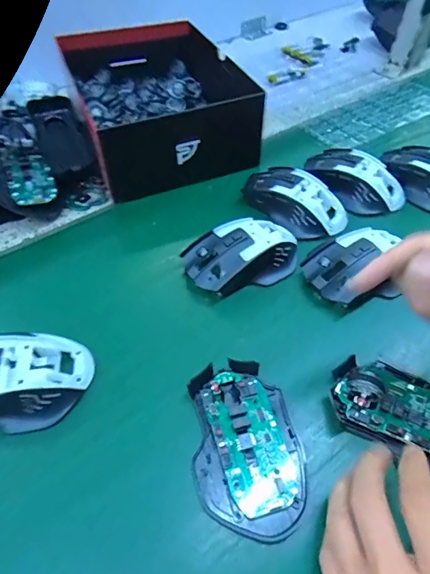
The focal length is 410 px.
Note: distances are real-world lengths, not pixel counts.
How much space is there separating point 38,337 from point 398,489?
26.2cm

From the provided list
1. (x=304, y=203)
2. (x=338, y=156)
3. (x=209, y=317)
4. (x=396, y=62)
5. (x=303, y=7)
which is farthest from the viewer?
(x=303, y=7)

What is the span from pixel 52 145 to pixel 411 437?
461 mm

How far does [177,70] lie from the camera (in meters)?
0.597

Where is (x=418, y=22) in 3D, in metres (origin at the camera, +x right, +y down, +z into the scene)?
(0.307, -0.398, 0.614)

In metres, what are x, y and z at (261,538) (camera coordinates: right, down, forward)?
(0.029, 0.154, 0.249)

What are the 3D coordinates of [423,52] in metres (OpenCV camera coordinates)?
(0.336, -0.378, 0.658)

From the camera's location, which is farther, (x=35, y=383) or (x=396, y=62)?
(x=396, y=62)

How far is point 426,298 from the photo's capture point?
25.2cm

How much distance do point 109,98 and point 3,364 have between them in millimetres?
413

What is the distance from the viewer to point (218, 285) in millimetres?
359

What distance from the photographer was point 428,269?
23.7 centimetres

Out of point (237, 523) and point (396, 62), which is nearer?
point (237, 523)

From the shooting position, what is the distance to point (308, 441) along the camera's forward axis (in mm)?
290

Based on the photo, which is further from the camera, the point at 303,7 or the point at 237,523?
the point at 303,7

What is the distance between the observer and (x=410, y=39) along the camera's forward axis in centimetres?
63.2

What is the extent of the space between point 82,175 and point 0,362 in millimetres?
253

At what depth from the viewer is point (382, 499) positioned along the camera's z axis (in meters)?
0.215

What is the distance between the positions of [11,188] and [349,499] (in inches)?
16.21

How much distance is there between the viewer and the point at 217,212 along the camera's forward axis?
0.446 metres

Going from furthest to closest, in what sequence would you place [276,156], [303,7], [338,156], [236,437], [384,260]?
[303,7]
[276,156]
[338,156]
[236,437]
[384,260]

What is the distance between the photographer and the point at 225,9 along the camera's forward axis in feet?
3.805

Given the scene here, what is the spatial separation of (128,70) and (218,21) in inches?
30.84
